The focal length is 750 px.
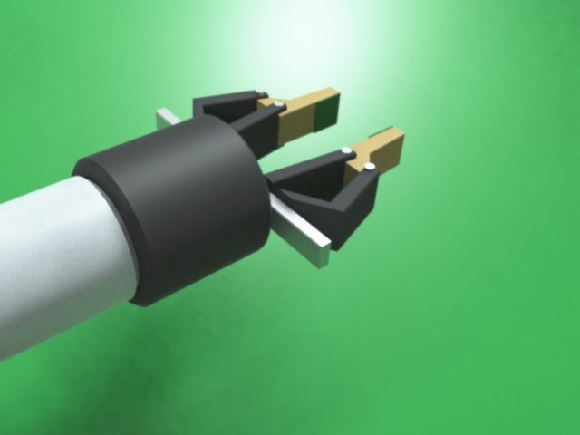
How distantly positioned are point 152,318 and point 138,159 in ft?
0.458

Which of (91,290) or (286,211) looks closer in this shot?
(91,290)

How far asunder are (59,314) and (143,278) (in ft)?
0.114

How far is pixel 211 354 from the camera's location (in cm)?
40.4

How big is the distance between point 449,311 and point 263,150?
0.513 feet

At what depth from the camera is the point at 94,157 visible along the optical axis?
11.56 inches

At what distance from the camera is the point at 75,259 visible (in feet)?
0.886

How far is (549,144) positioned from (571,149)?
1.6 cm

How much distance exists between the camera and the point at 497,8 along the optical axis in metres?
0.556

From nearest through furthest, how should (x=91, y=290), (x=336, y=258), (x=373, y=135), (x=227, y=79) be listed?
(x=91, y=290), (x=373, y=135), (x=336, y=258), (x=227, y=79)

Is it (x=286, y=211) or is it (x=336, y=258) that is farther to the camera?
(x=336, y=258)

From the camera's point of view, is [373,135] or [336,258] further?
[336,258]

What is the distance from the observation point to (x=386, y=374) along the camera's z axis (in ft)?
1.373

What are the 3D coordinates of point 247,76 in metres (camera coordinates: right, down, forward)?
(-0.027, -0.091, 0.486)

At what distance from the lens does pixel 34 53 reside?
0.463 metres

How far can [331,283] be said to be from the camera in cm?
43.6

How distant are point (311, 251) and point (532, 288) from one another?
0.211m

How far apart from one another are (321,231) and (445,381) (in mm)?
156

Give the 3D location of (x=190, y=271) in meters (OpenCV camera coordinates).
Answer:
(-0.040, 0.022, 0.299)

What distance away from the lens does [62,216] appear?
273mm

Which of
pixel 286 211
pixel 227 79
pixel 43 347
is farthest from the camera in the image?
pixel 227 79

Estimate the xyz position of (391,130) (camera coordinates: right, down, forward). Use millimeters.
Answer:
(49, -42, 361)

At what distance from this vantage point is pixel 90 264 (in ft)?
0.896
